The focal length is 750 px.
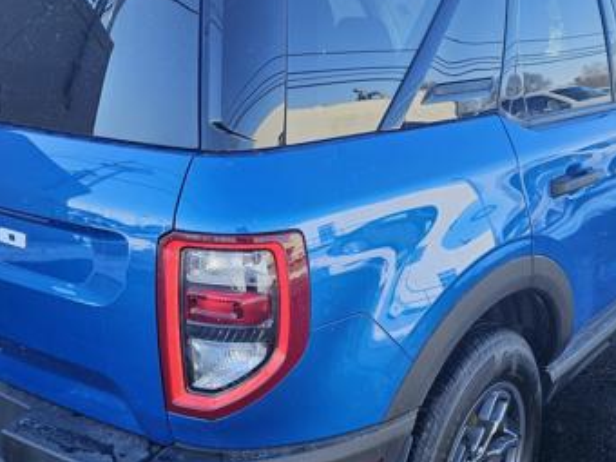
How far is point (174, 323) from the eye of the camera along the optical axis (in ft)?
5.08

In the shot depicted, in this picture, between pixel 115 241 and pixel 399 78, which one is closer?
pixel 115 241

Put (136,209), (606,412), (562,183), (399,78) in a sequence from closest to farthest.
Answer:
(136,209)
(399,78)
(562,183)
(606,412)

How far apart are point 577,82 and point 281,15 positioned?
1.48 meters

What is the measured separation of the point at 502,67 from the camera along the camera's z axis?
226cm

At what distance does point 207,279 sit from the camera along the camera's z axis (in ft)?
4.98

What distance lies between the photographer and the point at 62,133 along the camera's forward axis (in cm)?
175

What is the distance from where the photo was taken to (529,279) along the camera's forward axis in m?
2.24

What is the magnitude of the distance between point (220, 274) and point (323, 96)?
1.57 ft

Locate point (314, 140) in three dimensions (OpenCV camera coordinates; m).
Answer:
(0.02, -0.20, 1.67)

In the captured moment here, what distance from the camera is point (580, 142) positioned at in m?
2.49

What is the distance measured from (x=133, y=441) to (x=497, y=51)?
59.2 inches

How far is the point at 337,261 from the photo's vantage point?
159cm

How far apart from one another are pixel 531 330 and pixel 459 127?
2.89 feet

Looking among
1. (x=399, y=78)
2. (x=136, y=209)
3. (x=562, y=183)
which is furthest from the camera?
(x=562, y=183)

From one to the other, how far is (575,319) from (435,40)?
124cm

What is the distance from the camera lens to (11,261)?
1.81 meters

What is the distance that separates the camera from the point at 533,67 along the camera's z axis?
2417 mm

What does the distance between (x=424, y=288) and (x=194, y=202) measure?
629mm

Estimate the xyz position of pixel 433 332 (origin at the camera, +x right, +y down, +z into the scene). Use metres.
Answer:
(0.32, 0.25, 1.85)

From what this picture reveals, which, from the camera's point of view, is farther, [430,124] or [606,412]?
[606,412]

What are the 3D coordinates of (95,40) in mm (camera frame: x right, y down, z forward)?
(-482, -432, 1725)

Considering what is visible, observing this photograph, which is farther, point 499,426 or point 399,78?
point 499,426
